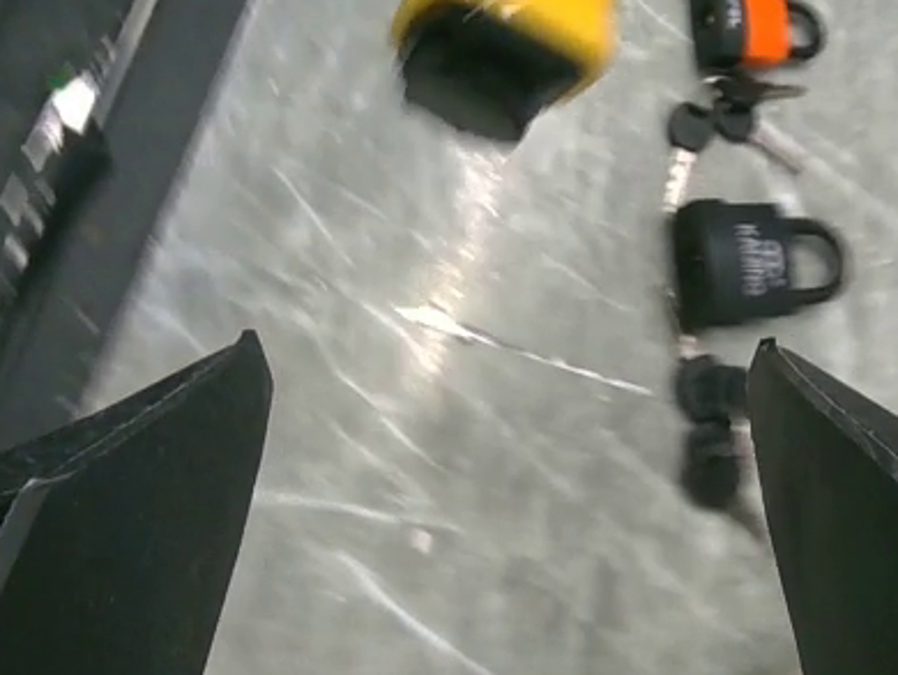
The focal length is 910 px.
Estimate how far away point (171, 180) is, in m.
0.358
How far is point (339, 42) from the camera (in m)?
0.387
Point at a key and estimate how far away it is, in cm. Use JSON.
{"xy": [737, 123], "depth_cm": 43.8}
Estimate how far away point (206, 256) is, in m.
0.353
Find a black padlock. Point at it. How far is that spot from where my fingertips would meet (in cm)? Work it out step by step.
Where the fingertips would meet: pixel (505, 370), depth ≈ 14.9 cm
Black padlock: pixel (737, 261), depth ≈ 39.5 cm
Ahead = object depth − fingertip depth = 39.5 − 14.9 = 24.6 cm
Right of the fingertips ≈ 9.3 cm
Down from the fingertips ≈ -1.7 cm
Total distance = √(ahead² + right² + down²) = √(24.6² + 9.3² + (-1.7)²) = 26.4 cm
